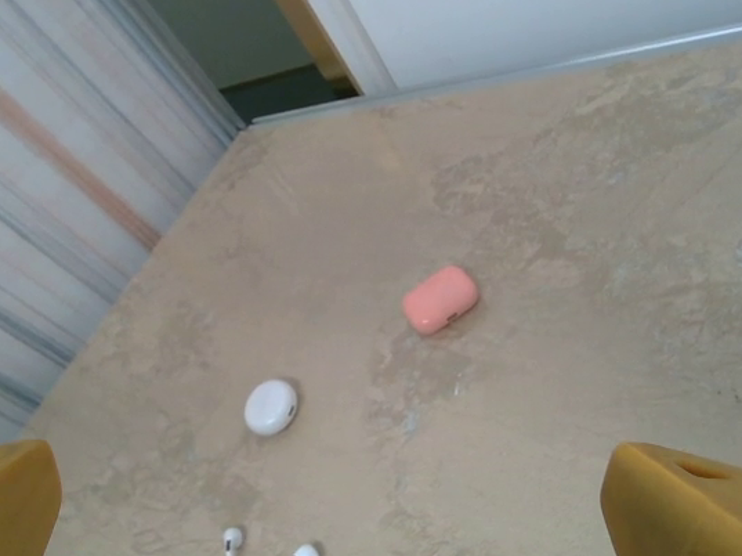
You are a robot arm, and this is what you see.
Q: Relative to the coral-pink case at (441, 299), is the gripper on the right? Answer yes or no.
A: No
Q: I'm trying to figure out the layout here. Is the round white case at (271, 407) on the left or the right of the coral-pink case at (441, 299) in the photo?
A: Left
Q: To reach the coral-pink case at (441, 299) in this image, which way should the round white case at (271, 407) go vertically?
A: Up
